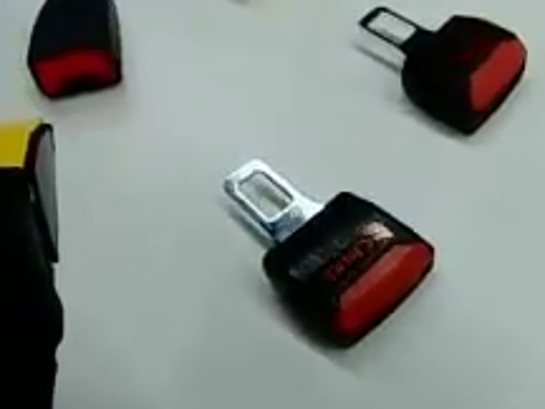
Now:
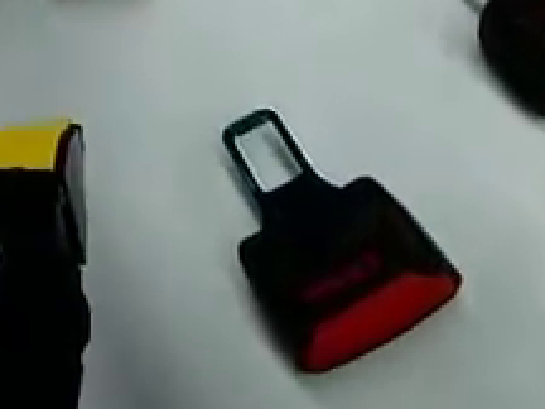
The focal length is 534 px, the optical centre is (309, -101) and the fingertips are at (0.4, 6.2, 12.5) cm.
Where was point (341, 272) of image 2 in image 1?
[346, 251]
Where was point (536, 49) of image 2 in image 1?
[448, 88]
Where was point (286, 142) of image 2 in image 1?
[276, 184]
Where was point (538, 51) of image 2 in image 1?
[450, 89]
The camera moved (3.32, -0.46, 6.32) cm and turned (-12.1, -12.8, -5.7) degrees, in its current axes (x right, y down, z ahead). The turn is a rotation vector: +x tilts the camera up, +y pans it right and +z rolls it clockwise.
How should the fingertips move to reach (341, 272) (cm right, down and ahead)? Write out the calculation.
Same point in image 1: (346, 251)
Lens distortion: large, but it has little effect on this depth
Corrected for the turn = (346, 251) rotated by (12.1, 12.8, 5.7) degrees = (431, 123)
Disparity in y = 123 − 272 = -149 px
Pixels from centre = 123 − (-101) = 224 px
Depth = (focal length × move down − pixels from centre × move ahead) ÷ disparity = (534 × (-0.46) − 224 × 6.32) ÷ (-149) = (-245.64 − 1415.68) ÷ (-149) = -1661.32 ÷ (-149) = 11.1 cm
Right of the camera ≈ 0.8 cm
Down from the camera ≈ 9.4 cm
Offset = (right, down, depth) − fingertips = (0.8, 9.4, 11.1) − (0.4, 6.2, 12.5) = (0.4, 3.2, -1.4) cm
Would closing now pinch that exact spot? no
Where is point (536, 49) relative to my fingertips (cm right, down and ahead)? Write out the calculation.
Same point in image 1: (448, 88)
Lens distortion: too large to triangulate
Depth ≈ 17.0 cm
Right of the camera ≈ 8.0 cm
Down from the camera ≈ 5.3 cm
Offset = (right, down, depth) − fingertips = (8.0, 5.3, 17.0) − (0.4, 6.2, 12.5) = (7.6, -0.9, 4.5) cm
Would closing now pinch that exact spot? no
